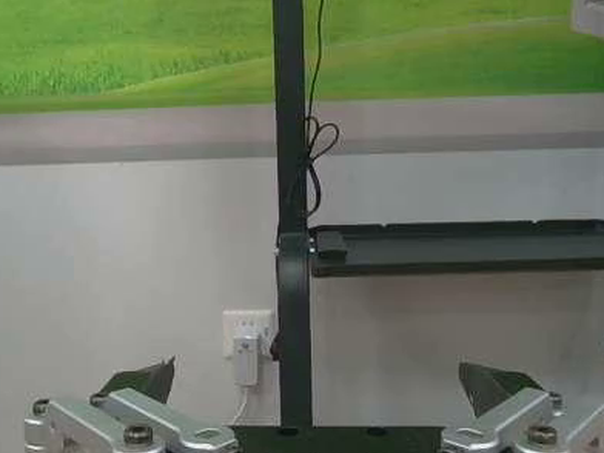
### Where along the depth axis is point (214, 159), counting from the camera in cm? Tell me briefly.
Looks like 99.0 centimeters.

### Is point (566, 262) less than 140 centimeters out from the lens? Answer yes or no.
Yes

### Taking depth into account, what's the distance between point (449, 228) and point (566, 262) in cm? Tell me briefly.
Somewhere around 21.7 centimeters.

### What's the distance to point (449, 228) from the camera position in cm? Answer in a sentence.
It's about 89.3 centimeters away.

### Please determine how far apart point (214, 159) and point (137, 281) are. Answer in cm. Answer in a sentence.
The distance is about 25.0 centimeters.

